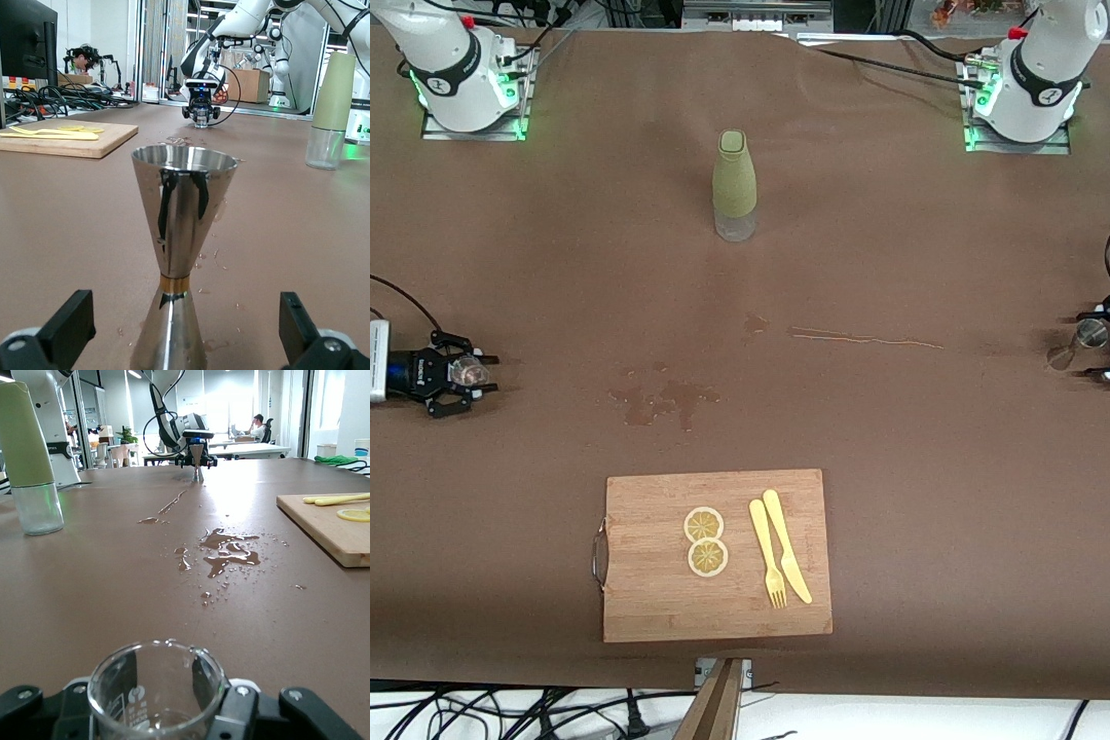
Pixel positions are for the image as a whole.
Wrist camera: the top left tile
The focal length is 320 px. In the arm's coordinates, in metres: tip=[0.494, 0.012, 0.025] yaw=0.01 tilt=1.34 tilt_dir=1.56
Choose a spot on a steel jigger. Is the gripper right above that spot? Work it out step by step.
Steel jigger: at (179, 247)
Spot straight below the gripper: (188, 296)
Gap right in the image ≈ -0.005 m
Gap up in the image ≈ -0.012 m, after correcting for the viewing angle (in raw pixels, the point is above the landing spot)
Image right, in the arm's axes = (cos(yaw), sin(yaw)) = (cos(0.01), sin(0.01)) = (1.000, 0.010)
Image up, in the arm's axes = (-sin(yaw), cos(yaw)) = (-0.010, 1.000)
Move = gap right × image right + gap up × image up = -0.005 × (1.000, 0.010) + (-0.012) × (-0.010, 1.000) = (-0.005, -0.012) m
Target = tip + move = (0.494, 0.012) + (-0.005, -0.012) = (0.489, 0.000) m
Length of the move = √((-0.005)² + (-0.012)²) = 0.013 m
Lined up (within 0.02 m)? 0.013 < 0.02, so yes
